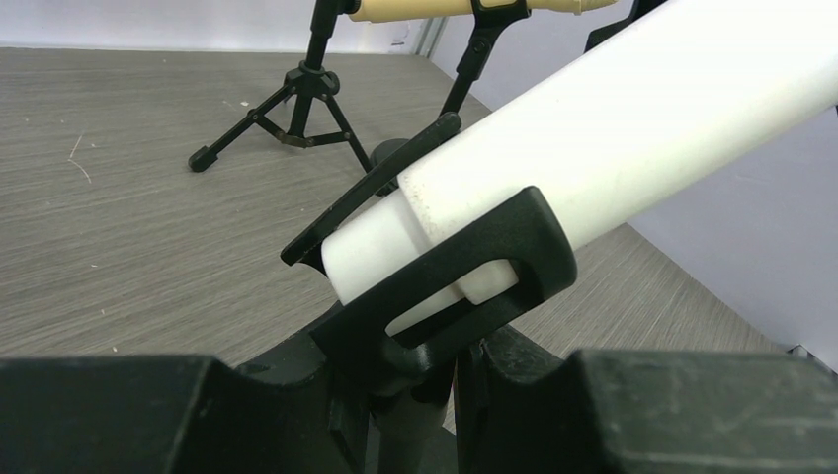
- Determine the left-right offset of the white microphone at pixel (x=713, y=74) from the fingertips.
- Estimate: 5.4 cm right.
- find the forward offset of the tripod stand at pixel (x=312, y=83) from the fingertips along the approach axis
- Close to 25.4 cm.
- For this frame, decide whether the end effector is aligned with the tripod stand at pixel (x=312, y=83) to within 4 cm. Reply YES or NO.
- NO
